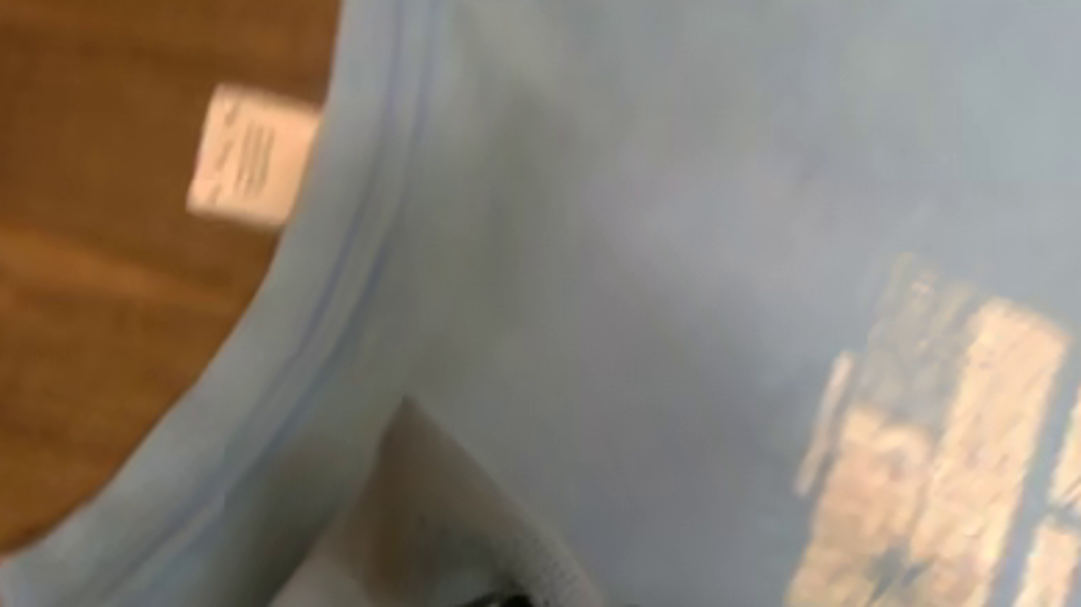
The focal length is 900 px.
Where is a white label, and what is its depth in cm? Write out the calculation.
Position in the image: (248, 153)
Opposite edges: (236, 221), (268, 92)
Apparent span = sqrt((268 - 236)**2 + (221 - 92)**2) = 133 px
Physical span ~ 2.9 cm
Depth = focal length * physical span / apparent span = 900 * 2.9 / 133 = 19.6 cm
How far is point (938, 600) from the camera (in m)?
0.22
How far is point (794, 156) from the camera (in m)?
0.21
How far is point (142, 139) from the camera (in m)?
0.20
